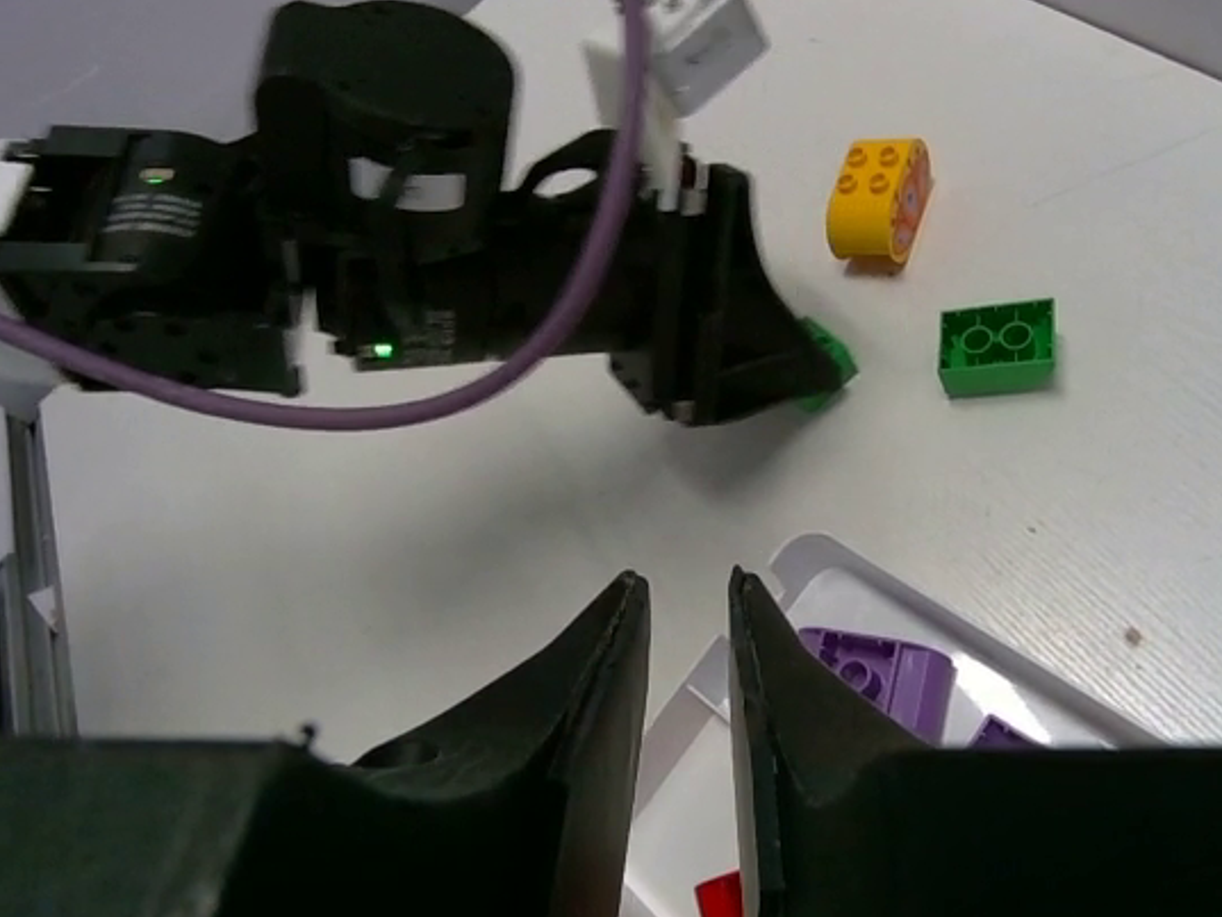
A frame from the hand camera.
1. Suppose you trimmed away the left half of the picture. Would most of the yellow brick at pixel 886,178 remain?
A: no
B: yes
B: yes
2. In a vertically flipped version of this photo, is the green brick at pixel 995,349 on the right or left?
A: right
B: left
A: right
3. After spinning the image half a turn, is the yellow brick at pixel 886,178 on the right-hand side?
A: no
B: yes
A: no
